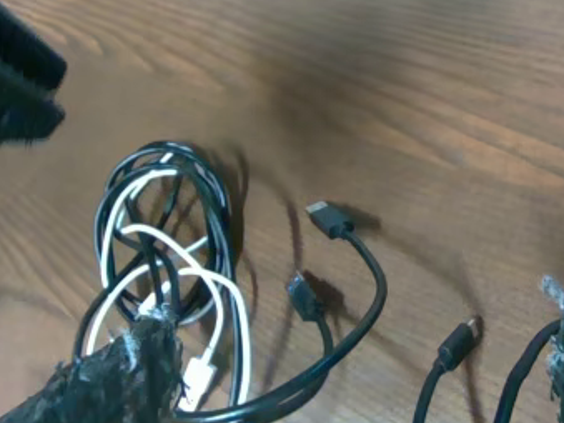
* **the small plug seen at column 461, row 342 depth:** 24.5 centimeters.
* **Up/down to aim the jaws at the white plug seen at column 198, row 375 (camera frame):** Down.
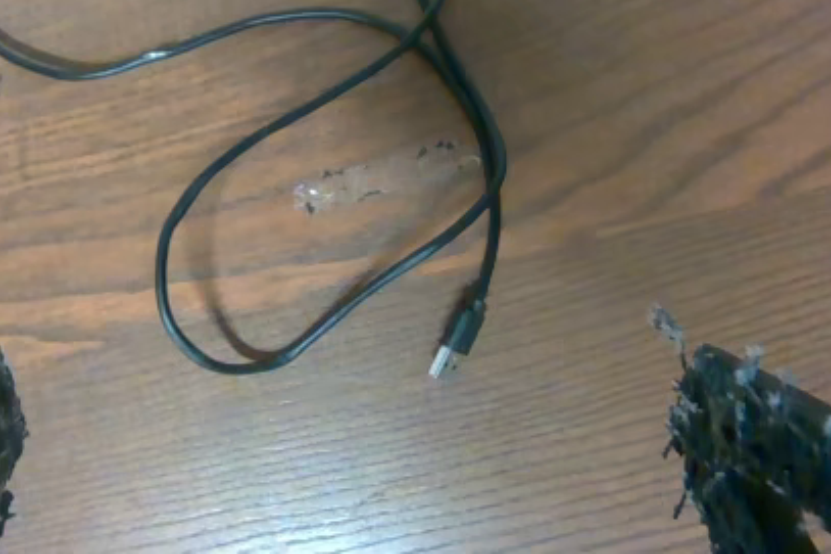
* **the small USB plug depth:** 26.4 centimeters.
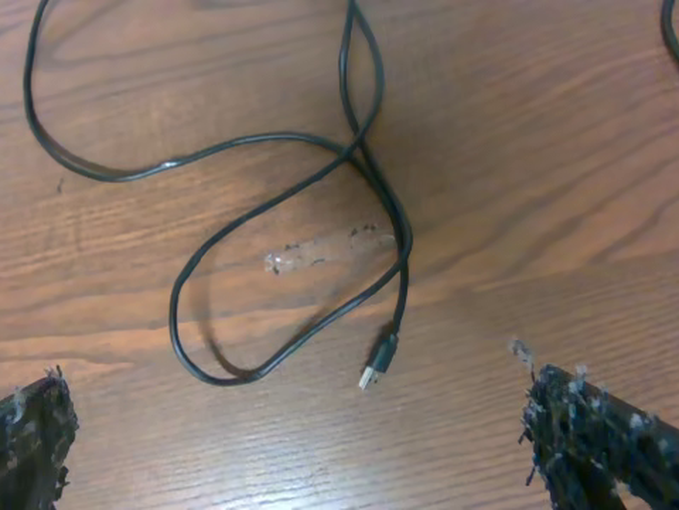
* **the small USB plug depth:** 26.6 centimeters.
